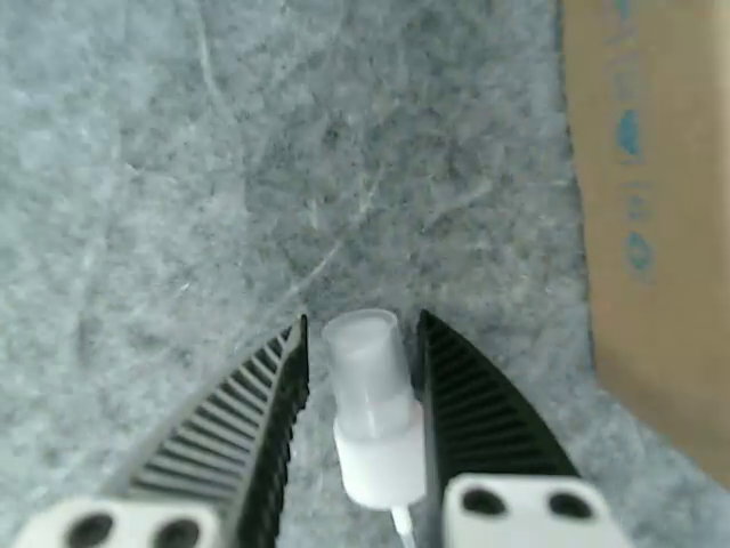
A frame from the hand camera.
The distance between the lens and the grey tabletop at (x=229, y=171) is 12.9 cm.
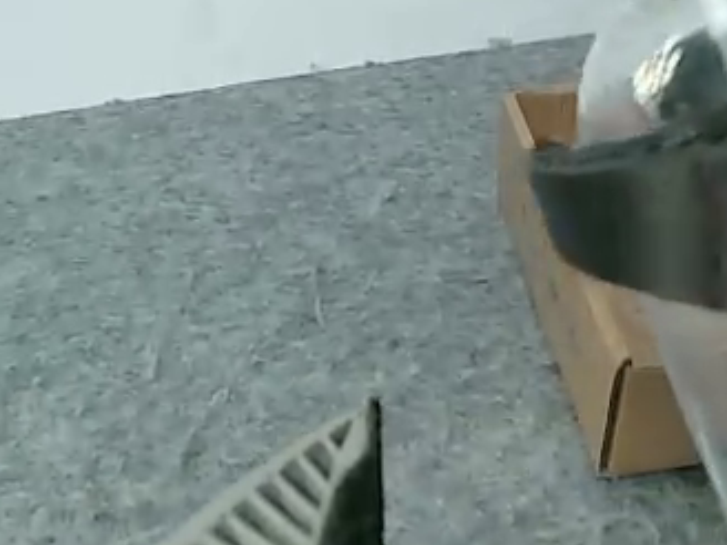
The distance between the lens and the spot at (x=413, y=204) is 36.3 cm.
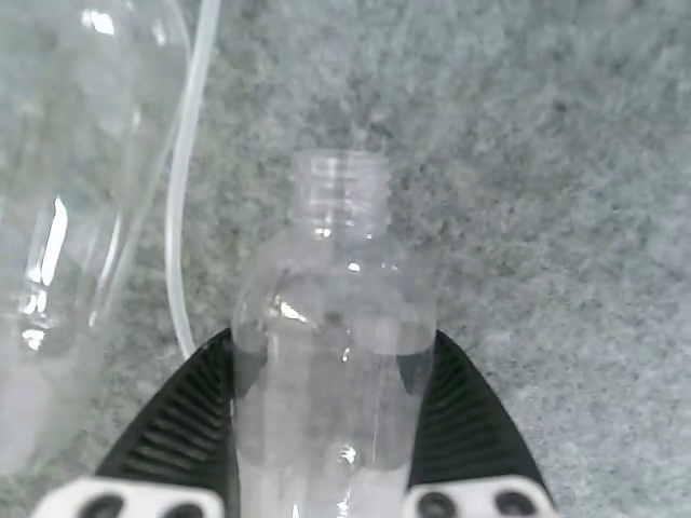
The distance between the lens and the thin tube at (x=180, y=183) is 10.8 cm.
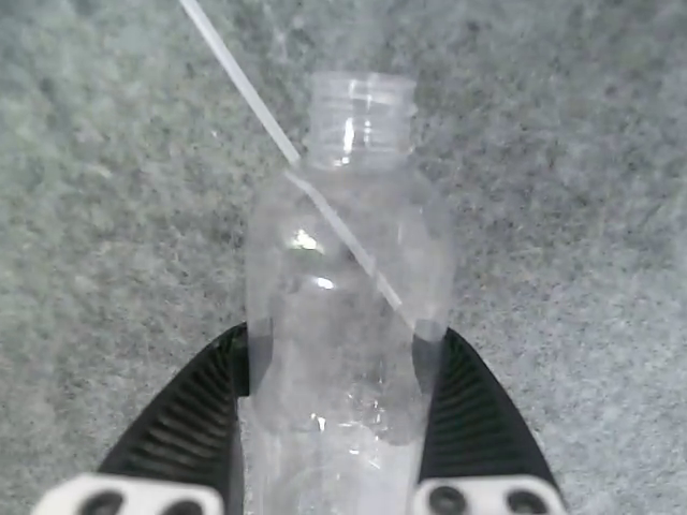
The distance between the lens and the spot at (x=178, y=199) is 12.7 cm.
